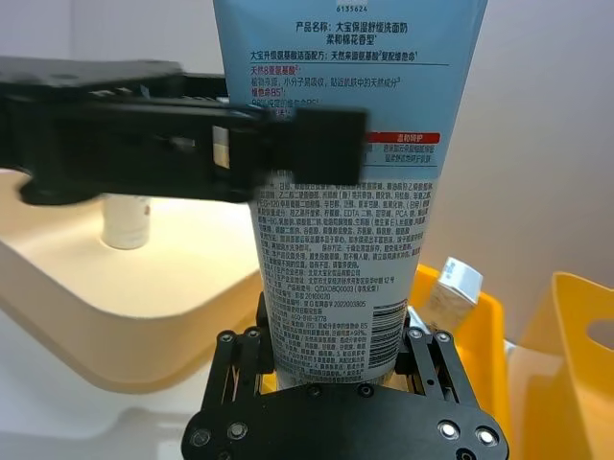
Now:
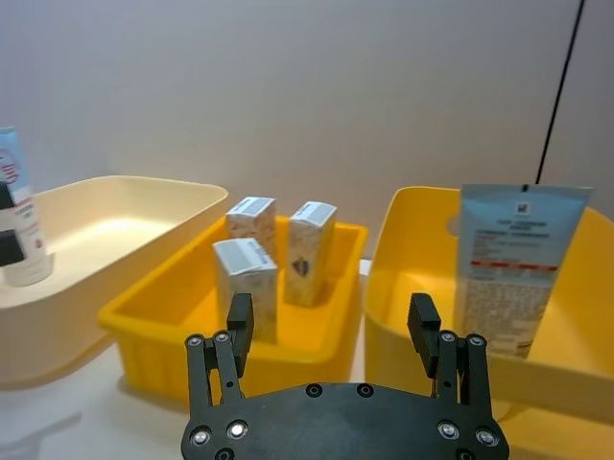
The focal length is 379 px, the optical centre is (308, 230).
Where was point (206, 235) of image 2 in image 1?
hidden
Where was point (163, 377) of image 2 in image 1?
hidden
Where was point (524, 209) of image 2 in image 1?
out of view
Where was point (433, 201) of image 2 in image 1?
[584, 296]
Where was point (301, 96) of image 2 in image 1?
[468, 131]
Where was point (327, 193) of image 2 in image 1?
[455, 241]
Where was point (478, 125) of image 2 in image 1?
out of view
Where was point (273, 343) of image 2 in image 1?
hidden
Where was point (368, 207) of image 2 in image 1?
[496, 271]
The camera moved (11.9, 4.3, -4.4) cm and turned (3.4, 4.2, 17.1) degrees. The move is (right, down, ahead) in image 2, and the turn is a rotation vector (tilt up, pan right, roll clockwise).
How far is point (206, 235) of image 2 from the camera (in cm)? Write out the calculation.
Match in image 1: hidden, so can't triangulate
Depth: about 41.7 cm
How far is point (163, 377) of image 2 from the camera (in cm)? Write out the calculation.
Match in image 1: hidden, so can't triangulate
Depth: about 28.2 cm
